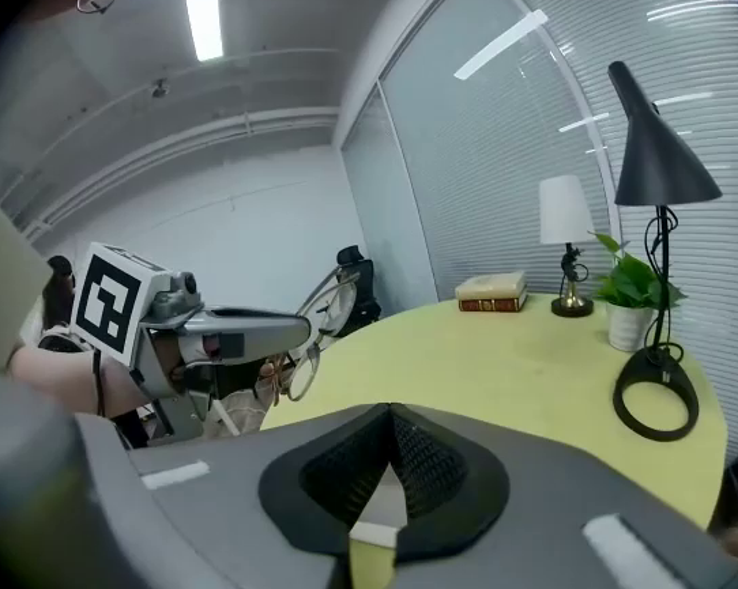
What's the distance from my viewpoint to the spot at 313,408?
roughly 0.411 m
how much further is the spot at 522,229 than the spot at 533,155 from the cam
roughly 0.164 m
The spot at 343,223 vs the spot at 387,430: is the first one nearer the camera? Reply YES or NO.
NO
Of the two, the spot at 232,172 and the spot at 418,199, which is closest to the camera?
the spot at 418,199
